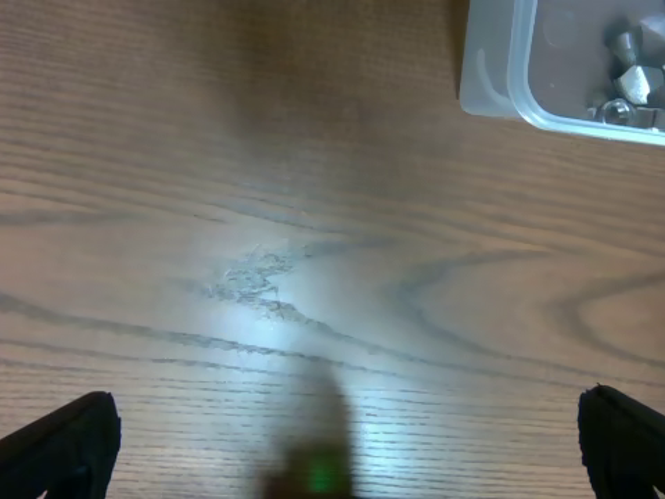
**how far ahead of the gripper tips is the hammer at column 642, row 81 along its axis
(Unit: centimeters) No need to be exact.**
Still 20 centimeters.

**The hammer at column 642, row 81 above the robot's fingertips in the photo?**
Yes.

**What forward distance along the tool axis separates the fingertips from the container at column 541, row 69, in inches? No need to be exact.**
8 inches more.

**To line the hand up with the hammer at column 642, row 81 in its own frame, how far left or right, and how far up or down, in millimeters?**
Go 159 millimeters right and 47 millimeters up.

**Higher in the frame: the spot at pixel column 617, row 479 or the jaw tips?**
The jaw tips are higher in the frame.

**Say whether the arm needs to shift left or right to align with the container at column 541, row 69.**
The answer is right.

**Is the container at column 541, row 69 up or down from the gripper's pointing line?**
The gripper should go up.

